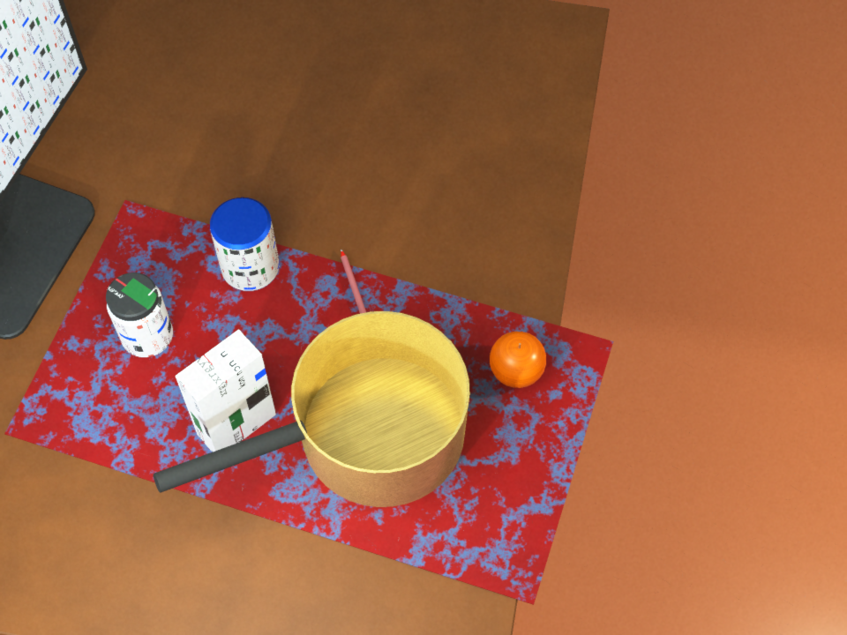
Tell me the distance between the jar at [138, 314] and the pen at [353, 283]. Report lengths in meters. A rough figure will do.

0.3 m.

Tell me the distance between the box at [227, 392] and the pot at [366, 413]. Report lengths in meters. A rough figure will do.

0.2 m.

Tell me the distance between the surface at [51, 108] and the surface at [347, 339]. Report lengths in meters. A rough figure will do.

0.5 m.

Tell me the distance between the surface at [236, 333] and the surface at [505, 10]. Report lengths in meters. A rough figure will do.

0.7 m.

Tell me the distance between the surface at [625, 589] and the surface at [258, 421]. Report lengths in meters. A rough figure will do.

0.9 m.

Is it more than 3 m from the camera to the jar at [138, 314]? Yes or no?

No.

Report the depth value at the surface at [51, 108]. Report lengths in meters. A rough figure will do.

1.8 m.

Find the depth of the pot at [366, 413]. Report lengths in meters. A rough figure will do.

1.7 m.

